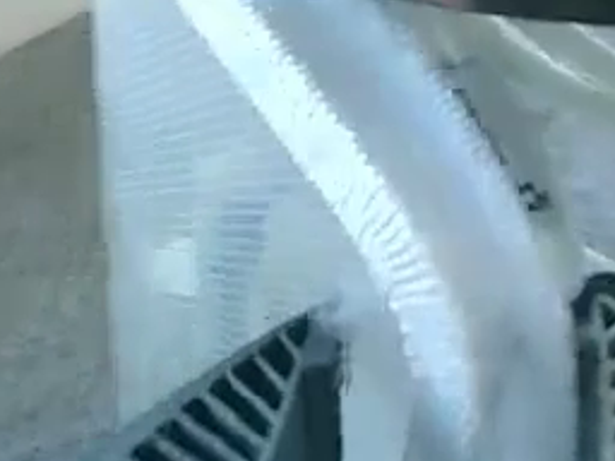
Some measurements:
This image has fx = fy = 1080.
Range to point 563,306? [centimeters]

About 12.8 centimetres from the camera.

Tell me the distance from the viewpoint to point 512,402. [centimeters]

Maybe 12.3 centimetres.

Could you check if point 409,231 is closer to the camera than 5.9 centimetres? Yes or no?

no

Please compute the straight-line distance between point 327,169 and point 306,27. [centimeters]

About 1.9 centimetres apart.

